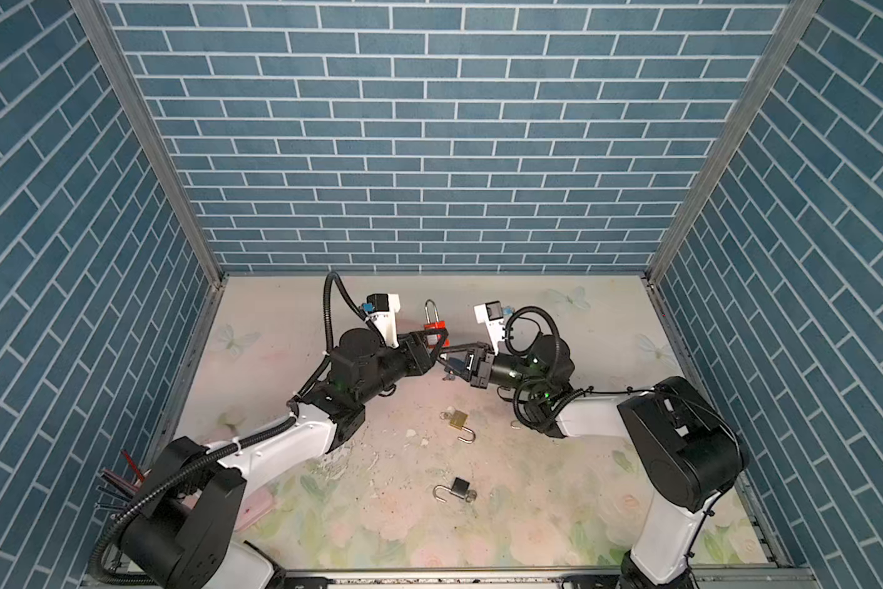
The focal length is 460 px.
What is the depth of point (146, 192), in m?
0.98
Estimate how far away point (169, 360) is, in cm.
106.0
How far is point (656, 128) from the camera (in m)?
0.96
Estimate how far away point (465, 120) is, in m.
0.94
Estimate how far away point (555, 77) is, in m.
0.87
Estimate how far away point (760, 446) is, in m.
0.90
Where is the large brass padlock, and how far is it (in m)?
(458, 417), 0.968 m
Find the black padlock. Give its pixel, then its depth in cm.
(462, 488), 86.4 cm
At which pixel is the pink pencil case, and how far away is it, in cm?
(261, 501), 82.9 cm
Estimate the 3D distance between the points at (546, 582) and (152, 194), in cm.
108.6
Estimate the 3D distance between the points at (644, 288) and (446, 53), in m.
0.79
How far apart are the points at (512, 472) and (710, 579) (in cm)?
36.7
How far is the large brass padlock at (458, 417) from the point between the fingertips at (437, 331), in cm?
24.3
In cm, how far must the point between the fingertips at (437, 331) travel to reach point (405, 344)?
11.0
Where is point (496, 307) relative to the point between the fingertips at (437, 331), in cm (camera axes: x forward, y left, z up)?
-2.8, -10.0, 4.3
